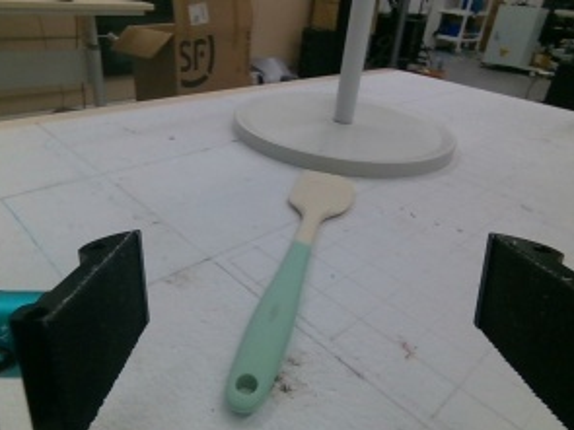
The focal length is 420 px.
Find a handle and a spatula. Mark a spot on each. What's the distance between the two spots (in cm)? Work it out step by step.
Handle: pixel (265, 337), depth: about 17.2 cm
Spatula: pixel (320, 199), depth: about 28.4 cm
Gap in the image plane: about 7.4 cm
Depth gap = 28.4 - 17.2 = 11.2 cm
Distance = sqrt(gap in the image plane^2 + depth gap^2) = sqrt(7.4^2 + 11.2^2) = 13.4 cm
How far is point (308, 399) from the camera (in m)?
0.152
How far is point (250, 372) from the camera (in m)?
0.155
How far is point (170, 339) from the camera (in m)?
0.171
